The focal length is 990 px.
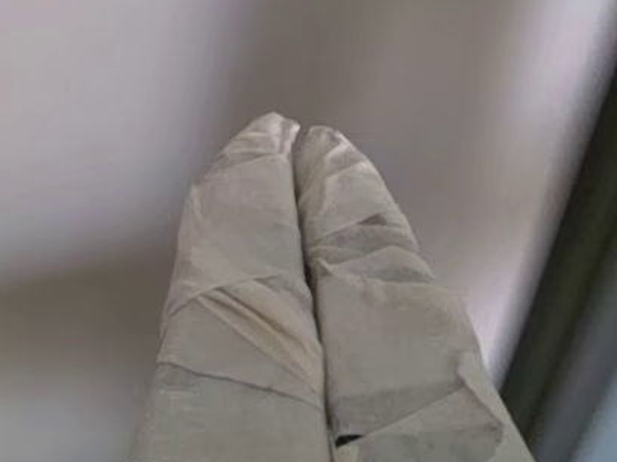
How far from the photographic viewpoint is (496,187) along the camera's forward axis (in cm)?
66.1

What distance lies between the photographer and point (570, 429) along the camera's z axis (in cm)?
81.4

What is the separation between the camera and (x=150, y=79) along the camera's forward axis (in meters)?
0.473

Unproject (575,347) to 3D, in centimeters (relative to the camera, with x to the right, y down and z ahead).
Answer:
(19.9, 8.8, 78.1)

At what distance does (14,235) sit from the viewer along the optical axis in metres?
0.509

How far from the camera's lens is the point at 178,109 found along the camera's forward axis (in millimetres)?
495

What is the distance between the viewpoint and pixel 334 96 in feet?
1.768

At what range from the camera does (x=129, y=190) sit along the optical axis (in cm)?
51.7

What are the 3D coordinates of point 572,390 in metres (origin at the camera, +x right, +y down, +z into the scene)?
(0.202, 0.124, 0.800)

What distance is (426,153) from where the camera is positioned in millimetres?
605

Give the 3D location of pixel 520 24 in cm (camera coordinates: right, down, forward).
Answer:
(11.5, -11.5, 56.2)

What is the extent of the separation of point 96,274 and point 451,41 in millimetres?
236

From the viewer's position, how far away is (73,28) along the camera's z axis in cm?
43.7
